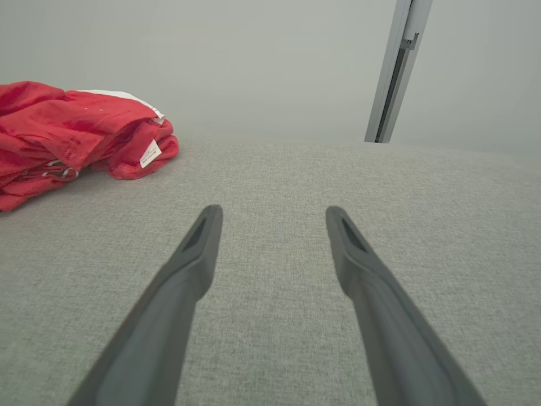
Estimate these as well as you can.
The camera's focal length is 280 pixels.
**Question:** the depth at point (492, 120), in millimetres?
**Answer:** It's about 656 mm away.

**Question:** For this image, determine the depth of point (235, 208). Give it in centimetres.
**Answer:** Depth: 26.0 cm.

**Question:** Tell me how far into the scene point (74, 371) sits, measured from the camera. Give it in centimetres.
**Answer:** 15.4 cm or so.

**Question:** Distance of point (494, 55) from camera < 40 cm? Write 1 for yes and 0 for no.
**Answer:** 0

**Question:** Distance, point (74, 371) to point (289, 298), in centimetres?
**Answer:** My estimate is 12.9 cm.

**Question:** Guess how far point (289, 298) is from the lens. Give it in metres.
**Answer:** About 0.186 m from the camera.

